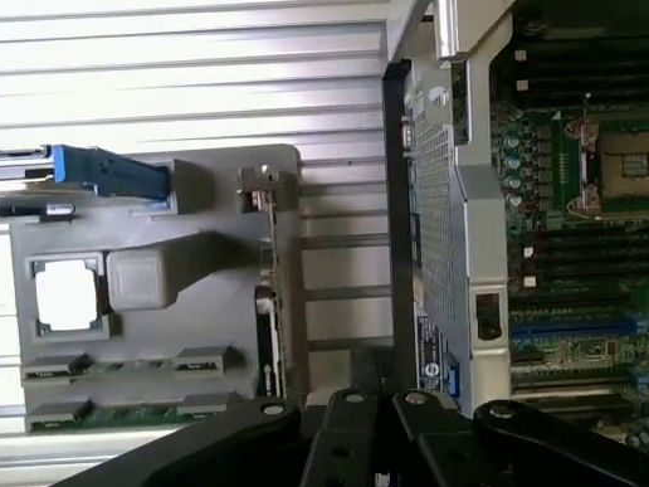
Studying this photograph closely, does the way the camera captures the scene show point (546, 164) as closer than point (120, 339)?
Yes

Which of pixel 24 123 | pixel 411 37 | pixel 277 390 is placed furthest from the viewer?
pixel 24 123

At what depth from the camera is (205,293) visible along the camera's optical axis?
37.6cm

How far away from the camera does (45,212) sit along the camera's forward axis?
355 mm

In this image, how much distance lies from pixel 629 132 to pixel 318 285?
0.26 metres

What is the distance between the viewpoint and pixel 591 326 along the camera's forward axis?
1.179ft

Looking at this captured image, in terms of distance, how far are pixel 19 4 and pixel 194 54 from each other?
0.461 feet

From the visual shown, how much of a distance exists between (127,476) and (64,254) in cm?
32.6

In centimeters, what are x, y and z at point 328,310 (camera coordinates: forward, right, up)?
(38.5, 0.4, -5.1)

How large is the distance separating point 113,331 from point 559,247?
0.34 metres

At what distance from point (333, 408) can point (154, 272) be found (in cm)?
15.3

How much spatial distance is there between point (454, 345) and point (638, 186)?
0.721 feet

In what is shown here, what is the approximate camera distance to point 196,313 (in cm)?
37.7

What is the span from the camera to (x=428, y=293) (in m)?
0.31

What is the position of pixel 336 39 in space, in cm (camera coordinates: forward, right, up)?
(37.2, 0.9, 15.6)

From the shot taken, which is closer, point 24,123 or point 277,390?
point 277,390

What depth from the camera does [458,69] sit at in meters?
0.22

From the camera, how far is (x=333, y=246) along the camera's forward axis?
1.254ft

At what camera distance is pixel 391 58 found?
0.31 metres

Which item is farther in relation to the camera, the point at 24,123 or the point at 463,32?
the point at 24,123

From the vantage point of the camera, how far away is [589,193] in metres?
0.35

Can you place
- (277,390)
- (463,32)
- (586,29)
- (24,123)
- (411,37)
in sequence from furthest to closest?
(24,123)
(586,29)
(277,390)
(411,37)
(463,32)

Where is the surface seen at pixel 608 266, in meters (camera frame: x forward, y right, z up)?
(0.357, 0.208, -0.017)
